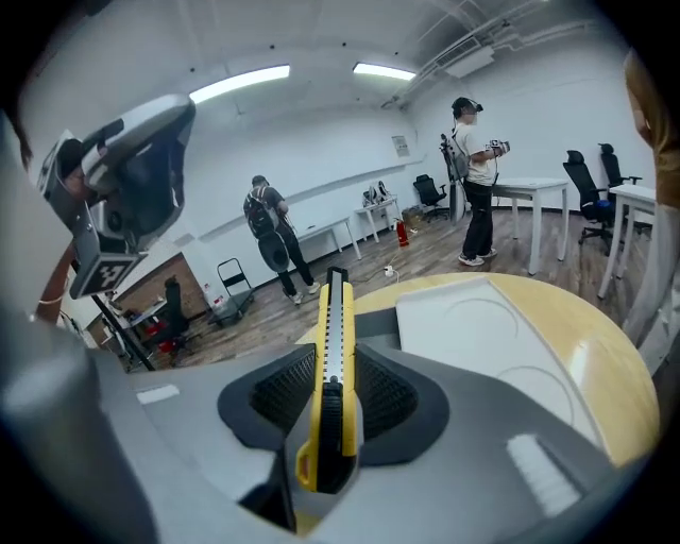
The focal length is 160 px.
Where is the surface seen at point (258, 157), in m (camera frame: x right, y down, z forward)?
(-1.327, -1.837, 2.249)

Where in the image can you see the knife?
(337, 309)

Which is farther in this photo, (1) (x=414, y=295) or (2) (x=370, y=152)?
(2) (x=370, y=152)

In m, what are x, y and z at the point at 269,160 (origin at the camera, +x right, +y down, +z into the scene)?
(-1.153, -1.792, 2.320)

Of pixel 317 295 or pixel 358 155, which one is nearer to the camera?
pixel 317 295

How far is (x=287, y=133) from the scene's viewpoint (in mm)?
2250

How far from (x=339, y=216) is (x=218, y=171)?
91.17 inches

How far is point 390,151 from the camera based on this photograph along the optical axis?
2870mm

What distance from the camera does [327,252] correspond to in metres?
3.10

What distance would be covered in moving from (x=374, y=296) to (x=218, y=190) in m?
3.08

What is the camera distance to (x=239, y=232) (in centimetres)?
254.1

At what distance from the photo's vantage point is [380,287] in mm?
1570

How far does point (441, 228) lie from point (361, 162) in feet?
6.34

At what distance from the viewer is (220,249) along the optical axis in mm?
2499

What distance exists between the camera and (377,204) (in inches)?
103.46

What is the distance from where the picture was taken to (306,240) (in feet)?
9.58

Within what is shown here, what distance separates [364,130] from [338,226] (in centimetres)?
206.4

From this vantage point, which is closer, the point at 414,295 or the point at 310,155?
the point at 414,295
